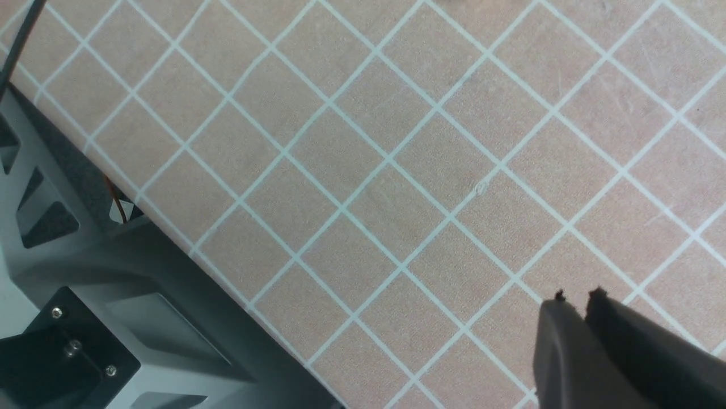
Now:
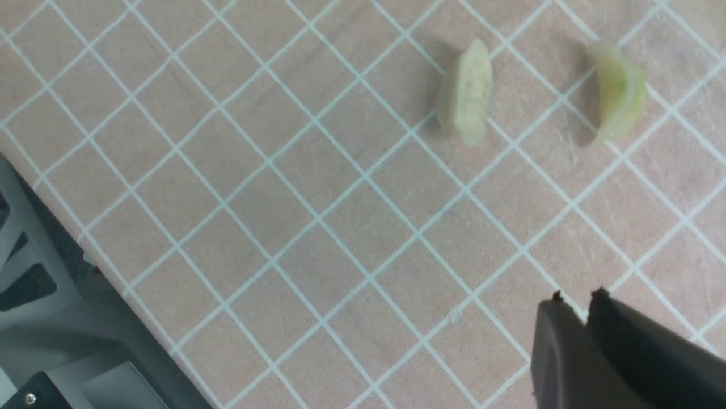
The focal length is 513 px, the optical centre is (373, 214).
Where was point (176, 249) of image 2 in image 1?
[184, 148]
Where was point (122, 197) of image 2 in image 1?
[124, 101]
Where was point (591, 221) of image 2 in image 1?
[627, 71]
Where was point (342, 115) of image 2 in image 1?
out of view
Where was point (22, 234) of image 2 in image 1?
[36, 169]
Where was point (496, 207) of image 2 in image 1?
[521, 68]
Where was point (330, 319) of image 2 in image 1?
[350, 205]
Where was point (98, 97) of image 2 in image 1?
[89, 0]
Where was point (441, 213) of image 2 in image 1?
[461, 81]
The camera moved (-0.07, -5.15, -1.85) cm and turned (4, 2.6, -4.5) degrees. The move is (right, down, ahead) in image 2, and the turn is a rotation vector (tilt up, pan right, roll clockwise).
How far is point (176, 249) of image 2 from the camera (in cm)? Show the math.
Same point in image 1: (184, 148)
Lens distortion: small
Corrected for the turn = (184, 148) rotated by (-4, -2.6, 4.5) degrees = (163, 168)
Shift in y = 168 - 249 = -81 px
Pixels from centre = 168 - 214 = -46 px
Depth = (focal length × move down - pixels from centre × move ahead) / shift = (513 × (-5.15) - (-46) × (-1.85)) / (-81) = (-2641.95 - 85.1) / (-81) = -2727.05 / (-81) = 33.7 cm
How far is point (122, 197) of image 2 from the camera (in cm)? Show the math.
Same point in image 1: (124, 101)
Lens distortion: small
Corrected for the turn = (124, 101) rotated by (-4, -2.6, 4.5) degrees = (107, 116)
Shift in y = 116 - 197 = -81 px
Pixels from centre = 116 - 214 = -98 px
Depth = (focal length × move down - pixels from centre × move ahead) / shift = (513 × (-5.15) - (-98) × (-1.85)) / (-81) = (-2641.95 - 181.3) / (-81) = -2823.25 / (-81) = 34.9 cm
